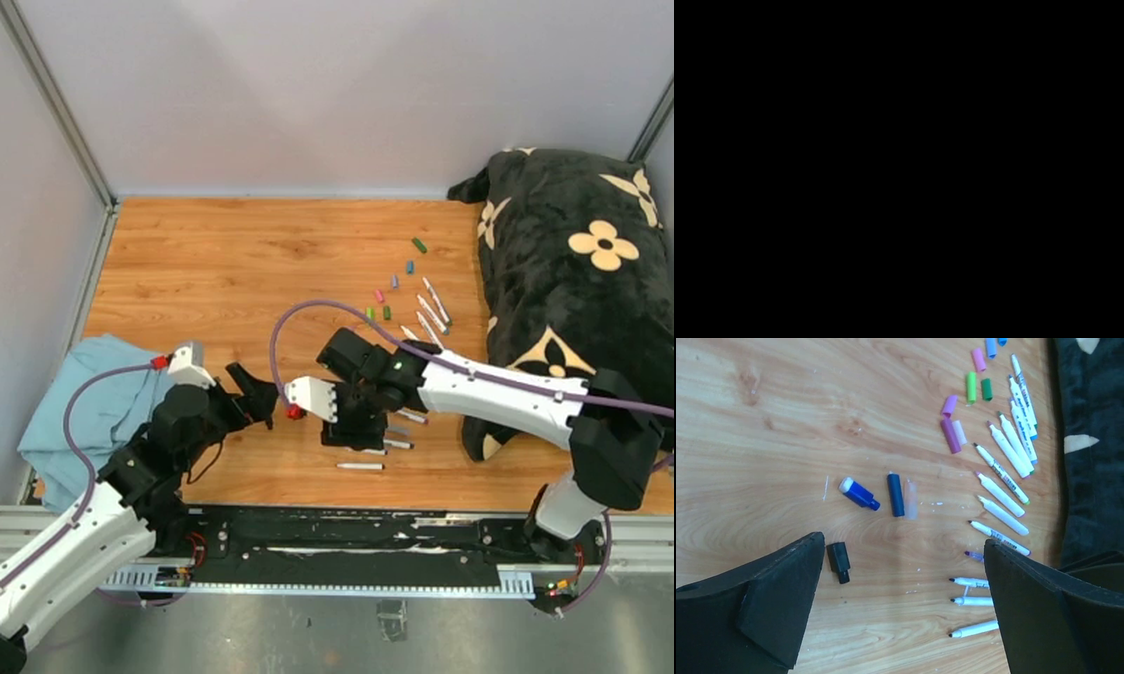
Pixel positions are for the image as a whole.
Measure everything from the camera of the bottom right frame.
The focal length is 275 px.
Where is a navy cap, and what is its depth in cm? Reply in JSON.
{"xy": [896, 494], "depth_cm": 26.6}
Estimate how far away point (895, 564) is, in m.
0.27
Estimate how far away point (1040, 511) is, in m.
0.44
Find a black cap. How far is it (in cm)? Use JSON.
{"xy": [838, 560], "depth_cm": 22.1}
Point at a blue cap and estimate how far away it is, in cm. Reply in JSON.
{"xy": [859, 494], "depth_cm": 24.0}
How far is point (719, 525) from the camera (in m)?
0.18
